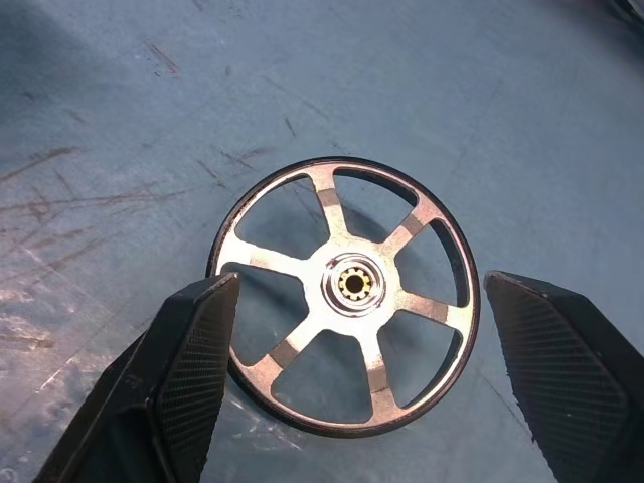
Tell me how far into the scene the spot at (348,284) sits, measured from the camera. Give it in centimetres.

12.0 cm

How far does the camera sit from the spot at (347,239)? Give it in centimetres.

12.3 cm

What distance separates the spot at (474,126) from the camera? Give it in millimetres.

218 mm

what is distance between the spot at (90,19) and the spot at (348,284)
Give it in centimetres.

15.4 cm

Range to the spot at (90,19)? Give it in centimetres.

16.2 cm

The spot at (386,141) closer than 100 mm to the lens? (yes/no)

no

